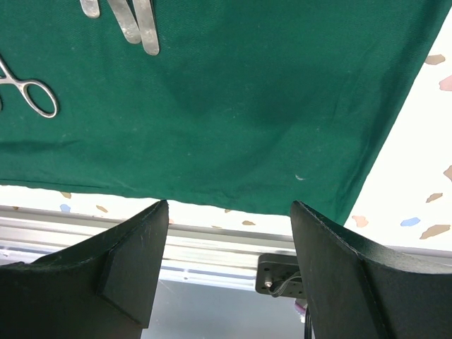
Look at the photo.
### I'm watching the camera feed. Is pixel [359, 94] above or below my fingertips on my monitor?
above

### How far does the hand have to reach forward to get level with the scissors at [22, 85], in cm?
~8.9 centimeters

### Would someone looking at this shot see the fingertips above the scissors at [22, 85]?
no

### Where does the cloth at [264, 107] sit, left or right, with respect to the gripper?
right

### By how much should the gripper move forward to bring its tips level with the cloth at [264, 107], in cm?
~6.8 centimeters

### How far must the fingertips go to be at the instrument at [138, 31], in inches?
~4.5 inches

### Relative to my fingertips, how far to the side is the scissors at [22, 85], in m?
0.145 meters to the left

